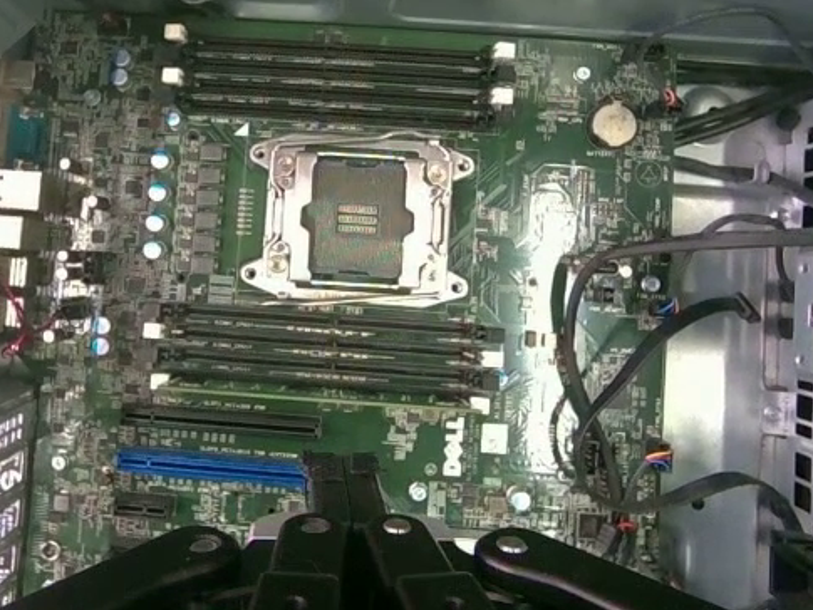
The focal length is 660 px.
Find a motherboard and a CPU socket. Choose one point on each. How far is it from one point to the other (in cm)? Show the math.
Motherboard: pixel (305, 228), depth ≈ 30.3 cm
CPU socket: pixel (357, 206), depth ≈ 30.4 cm
Gap in the image plane ≈ 2.6 cm
Depth gap = 30.4 - 30.3 = 0.1 cm
Straight-line distance = sqrt(gap in the image plane^2 + depth gap^2) = sqrt(2.6^2 + 0.1^2) = 2.6 cm
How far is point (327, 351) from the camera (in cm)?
30.2
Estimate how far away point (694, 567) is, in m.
0.299
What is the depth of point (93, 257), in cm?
30.8
